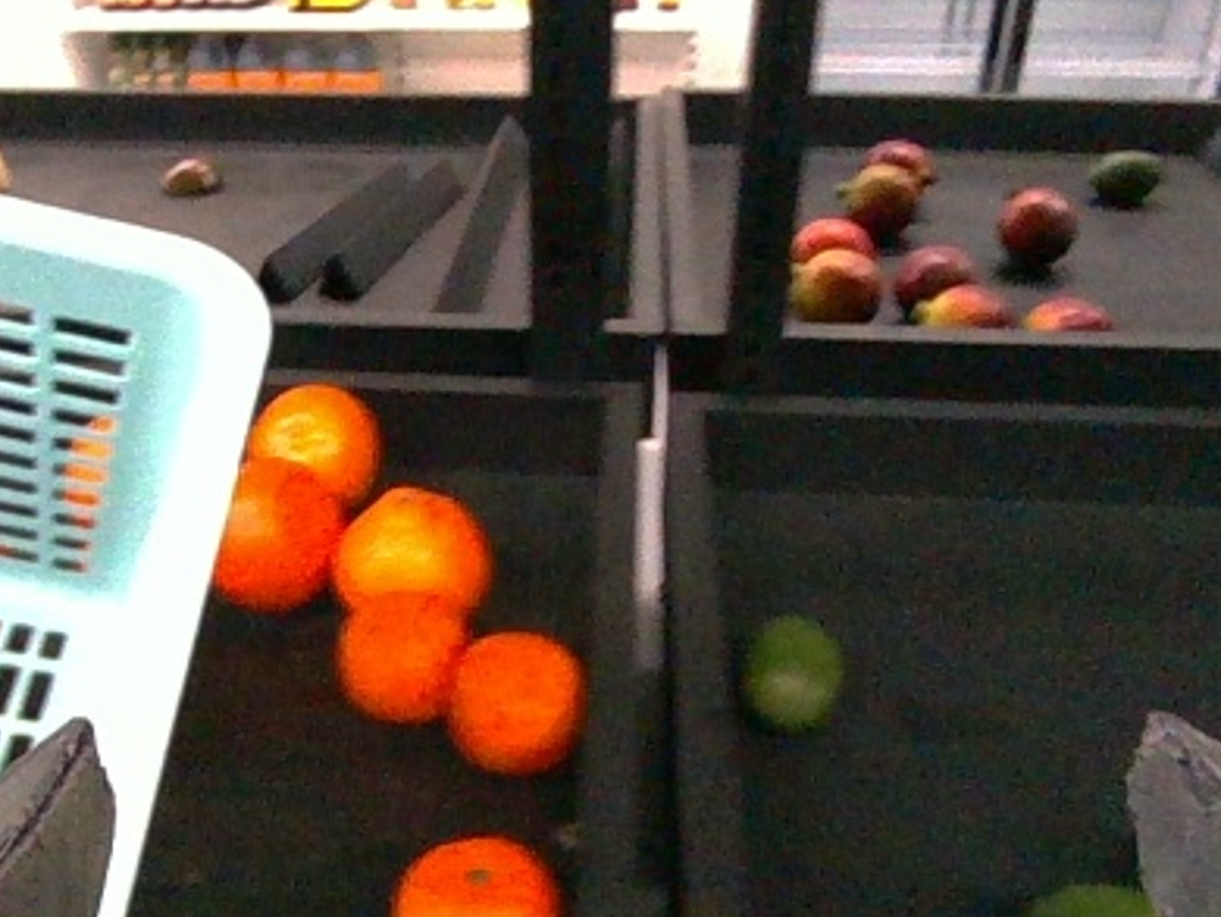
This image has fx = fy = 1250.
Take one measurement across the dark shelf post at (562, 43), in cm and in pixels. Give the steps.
True size ~ 5.0 cm
Opposite edges: (531, 43), (612, 43)
Apparent size = 612 - 531 = 81 px
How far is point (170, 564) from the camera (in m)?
0.352
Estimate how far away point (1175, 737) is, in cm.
9.3
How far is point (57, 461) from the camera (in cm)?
47.1
